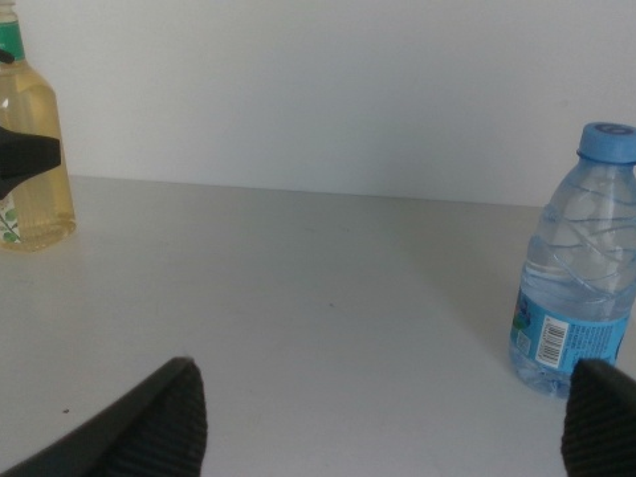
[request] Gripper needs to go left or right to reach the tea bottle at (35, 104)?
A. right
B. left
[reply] B
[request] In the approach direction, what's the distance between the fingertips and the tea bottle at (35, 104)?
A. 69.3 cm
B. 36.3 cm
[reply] B
